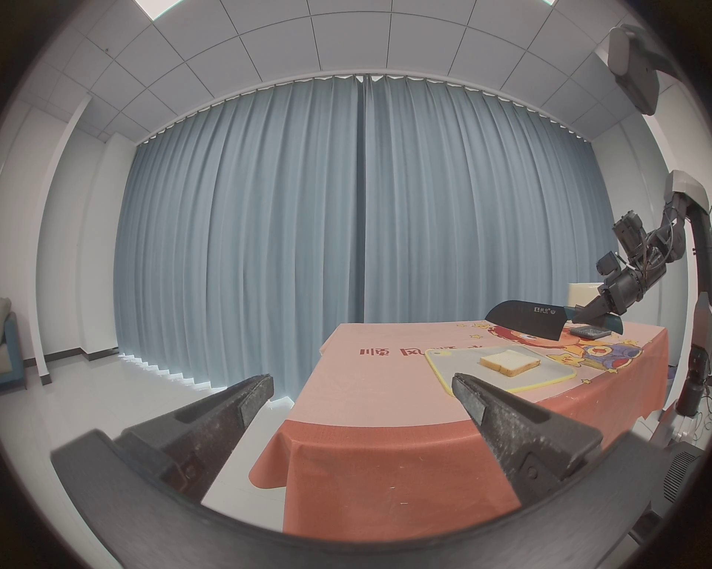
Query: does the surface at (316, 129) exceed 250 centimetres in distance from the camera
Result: No.
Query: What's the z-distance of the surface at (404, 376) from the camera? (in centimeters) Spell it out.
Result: Thirty centimetres.
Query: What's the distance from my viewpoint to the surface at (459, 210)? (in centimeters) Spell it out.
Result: One hundred twenty-one centimetres.
